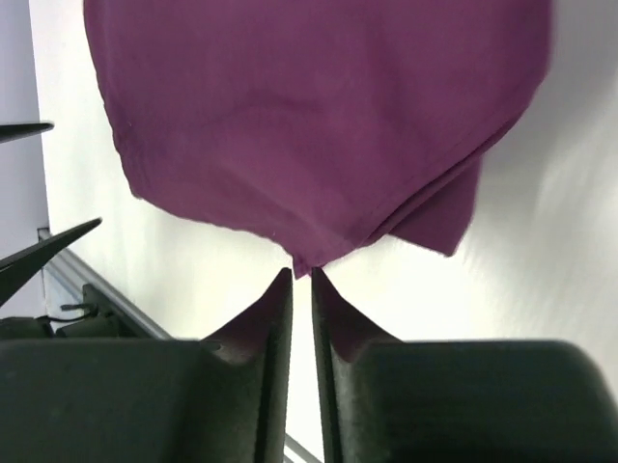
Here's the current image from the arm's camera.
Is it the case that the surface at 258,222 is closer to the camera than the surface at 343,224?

No.

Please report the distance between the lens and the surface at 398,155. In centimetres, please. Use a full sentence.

The camera sees the surface at 398,155 at a depth of 16.0 cm.

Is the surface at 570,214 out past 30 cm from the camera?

No.

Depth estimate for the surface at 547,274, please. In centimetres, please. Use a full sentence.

Measured from the camera, the surface at 547,274 is 16.2 cm away.

